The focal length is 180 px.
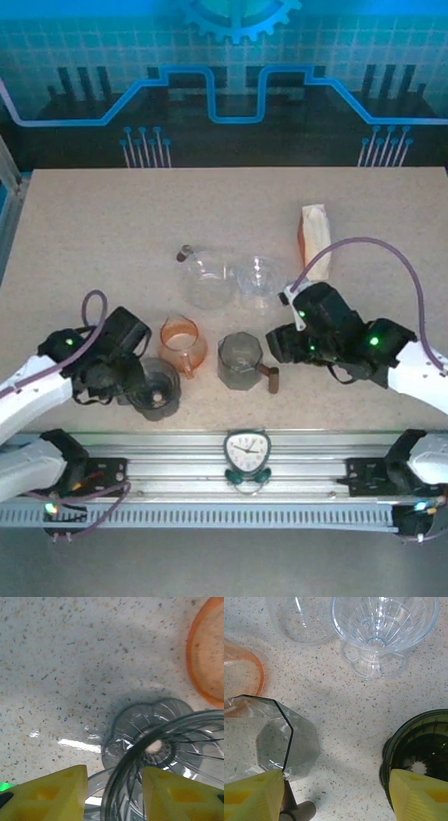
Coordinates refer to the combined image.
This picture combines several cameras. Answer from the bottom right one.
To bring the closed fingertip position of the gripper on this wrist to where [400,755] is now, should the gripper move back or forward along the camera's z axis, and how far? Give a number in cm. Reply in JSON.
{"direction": "forward", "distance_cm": 8.4}

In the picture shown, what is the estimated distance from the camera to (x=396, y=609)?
0.721 ft

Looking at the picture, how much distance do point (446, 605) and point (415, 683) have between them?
131mm

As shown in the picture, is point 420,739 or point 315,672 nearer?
point 420,739

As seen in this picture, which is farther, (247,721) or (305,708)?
(305,708)

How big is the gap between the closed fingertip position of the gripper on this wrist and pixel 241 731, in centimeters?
10.6

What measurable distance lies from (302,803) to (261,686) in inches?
6.58

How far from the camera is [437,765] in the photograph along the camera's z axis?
206mm

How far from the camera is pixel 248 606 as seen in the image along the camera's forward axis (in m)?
0.310

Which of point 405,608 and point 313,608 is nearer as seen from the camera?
point 405,608

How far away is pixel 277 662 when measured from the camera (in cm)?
27.6

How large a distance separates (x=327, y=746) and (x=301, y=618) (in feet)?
0.678

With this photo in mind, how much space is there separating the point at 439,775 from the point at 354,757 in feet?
0.322

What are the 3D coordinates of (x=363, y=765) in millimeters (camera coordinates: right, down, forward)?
(34, 70, 226)

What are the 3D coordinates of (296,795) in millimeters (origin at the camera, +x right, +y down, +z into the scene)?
(-49, 108, 226)

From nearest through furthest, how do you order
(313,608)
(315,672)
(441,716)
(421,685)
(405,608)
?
1. (441,716)
2. (405,608)
3. (421,685)
4. (315,672)
5. (313,608)

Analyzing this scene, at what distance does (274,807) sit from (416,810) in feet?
0.192

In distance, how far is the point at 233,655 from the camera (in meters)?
0.289

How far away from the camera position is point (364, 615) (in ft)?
0.764

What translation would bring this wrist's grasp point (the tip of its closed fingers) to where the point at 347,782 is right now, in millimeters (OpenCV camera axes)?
(14, 56, 131)

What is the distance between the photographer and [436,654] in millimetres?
250

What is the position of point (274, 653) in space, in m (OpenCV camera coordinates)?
(-0.096, -0.085, 0.281)

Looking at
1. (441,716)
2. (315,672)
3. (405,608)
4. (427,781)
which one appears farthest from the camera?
(315,672)

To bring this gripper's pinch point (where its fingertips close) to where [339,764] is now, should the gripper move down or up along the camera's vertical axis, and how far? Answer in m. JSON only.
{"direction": "down", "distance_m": 0.034}

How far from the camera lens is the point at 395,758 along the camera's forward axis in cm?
15.9

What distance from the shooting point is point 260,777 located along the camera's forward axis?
81 millimetres

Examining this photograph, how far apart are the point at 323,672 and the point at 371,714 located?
92 mm
